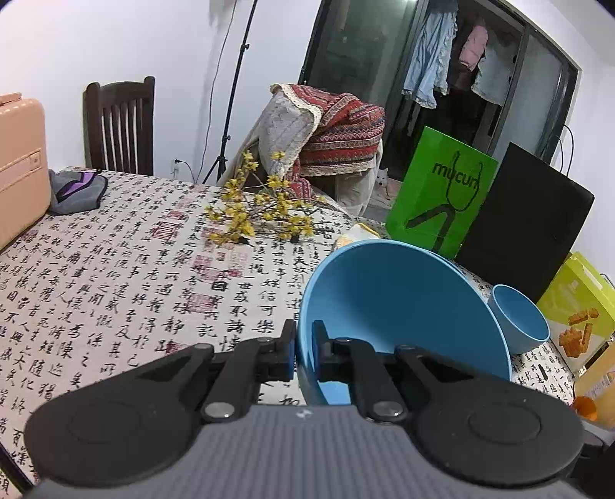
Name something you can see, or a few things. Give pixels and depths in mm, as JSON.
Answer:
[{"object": "smaller blue bowl", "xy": [519, 319], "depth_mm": 460}]

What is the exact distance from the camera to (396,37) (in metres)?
1.535

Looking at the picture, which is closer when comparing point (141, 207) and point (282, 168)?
point (141, 207)

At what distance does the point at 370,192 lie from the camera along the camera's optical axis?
1.295 m

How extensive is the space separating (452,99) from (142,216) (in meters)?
3.295

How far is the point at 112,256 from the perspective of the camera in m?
0.381

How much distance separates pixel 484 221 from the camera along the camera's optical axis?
0.586m

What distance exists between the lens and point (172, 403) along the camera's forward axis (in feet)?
0.181

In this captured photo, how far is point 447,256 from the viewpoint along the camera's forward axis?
2.183 feet

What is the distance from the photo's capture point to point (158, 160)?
129.6cm

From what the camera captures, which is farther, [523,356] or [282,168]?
[282,168]

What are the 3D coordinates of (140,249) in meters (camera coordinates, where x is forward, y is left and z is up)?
(0.415, 0.268, 0.010)

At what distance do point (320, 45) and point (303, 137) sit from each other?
1201 mm

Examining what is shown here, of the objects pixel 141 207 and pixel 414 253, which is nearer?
pixel 414 253

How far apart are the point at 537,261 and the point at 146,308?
0.792 metres

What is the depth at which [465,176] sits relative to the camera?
53.8 cm

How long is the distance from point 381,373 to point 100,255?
459 mm

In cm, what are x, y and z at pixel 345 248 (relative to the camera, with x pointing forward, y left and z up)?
(17.7, -2.5, 0.4)
